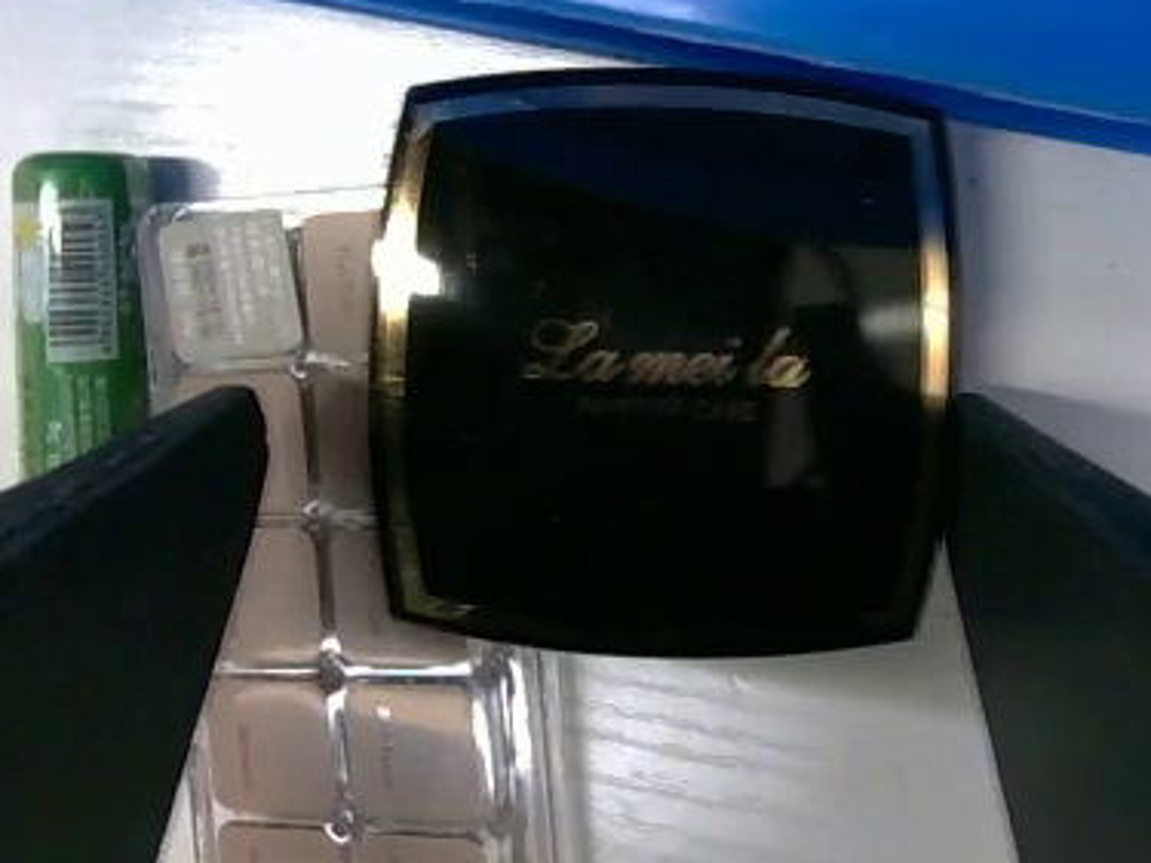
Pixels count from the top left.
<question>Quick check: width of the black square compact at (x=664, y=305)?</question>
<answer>About 6.5 cm.</answer>
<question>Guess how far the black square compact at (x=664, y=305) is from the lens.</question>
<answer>About 13.4 cm.</answer>
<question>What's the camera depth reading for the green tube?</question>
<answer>About 16.2 cm.</answer>
